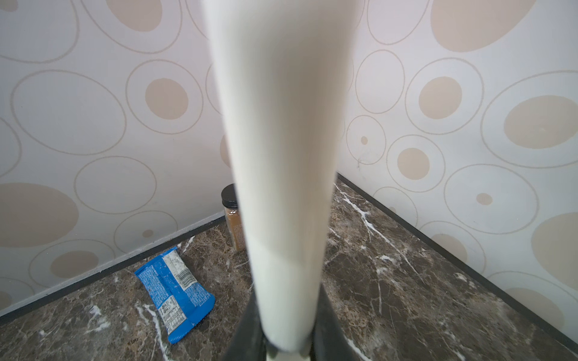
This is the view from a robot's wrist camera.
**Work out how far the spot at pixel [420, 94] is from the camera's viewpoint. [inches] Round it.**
It's 13 in away.

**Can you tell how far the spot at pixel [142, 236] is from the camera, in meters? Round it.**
The camera is 0.40 m from the spot at pixel [142, 236].

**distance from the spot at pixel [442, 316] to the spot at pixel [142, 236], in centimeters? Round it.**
Just about 51 cm.

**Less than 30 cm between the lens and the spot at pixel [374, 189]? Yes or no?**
no

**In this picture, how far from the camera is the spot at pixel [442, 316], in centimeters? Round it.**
Roughly 27 cm from the viewpoint.

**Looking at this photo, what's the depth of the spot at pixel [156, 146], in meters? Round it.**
Somewhere near 0.34 m.

